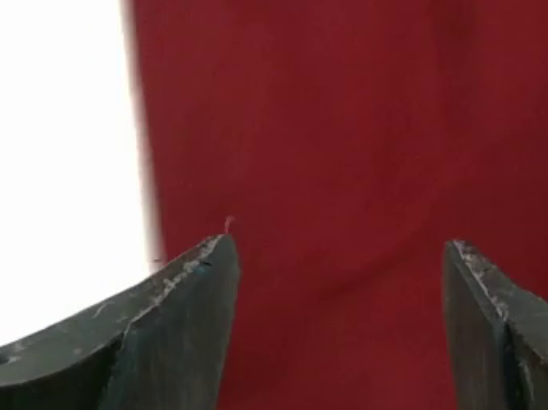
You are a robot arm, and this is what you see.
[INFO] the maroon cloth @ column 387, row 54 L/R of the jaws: right
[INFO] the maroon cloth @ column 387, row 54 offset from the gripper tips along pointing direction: 11.1 cm
